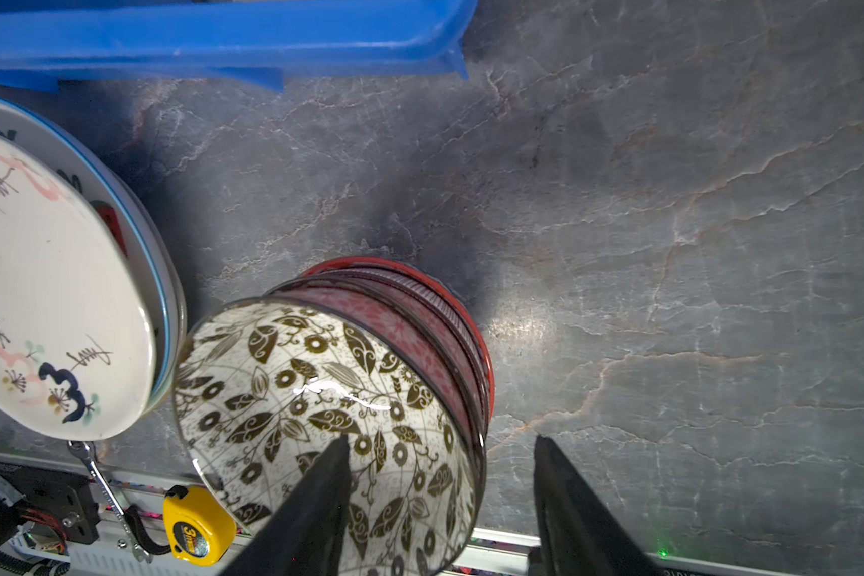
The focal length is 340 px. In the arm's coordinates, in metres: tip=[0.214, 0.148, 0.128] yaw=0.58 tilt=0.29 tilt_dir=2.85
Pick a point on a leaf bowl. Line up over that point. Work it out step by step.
Leaf bowl: pixel (319, 391)
Where the gripper would land: (473, 303)
Gap right in the picture ≈ -0.070 m
Gap up in the picture ≈ -0.027 m
Picture right, in the arm's axes = (cos(yaw), sin(yaw)) = (cos(0.58), sin(0.58)) = (0.836, 0.548)
Picture up, in the arm's axes = (-sin(yaw), cos(yaw)) = (-0.548, 0.836)
Move = gap right × picture right + gap up × picture up = -0.070 × (0.836, 0.548) + (-0.027) × (-0.548, 0.836) = (-0.044, -0.061) m
Target = tip + move = (0.214, 0.148) + (-0.044, -0.061) = (0.170, 0.087) m
Distance to move = √((-0.044)² + (-0.061)²) = 0.075 m
Lined up already (within 0.02 m)? 0.075 ≥ 0.02, so no
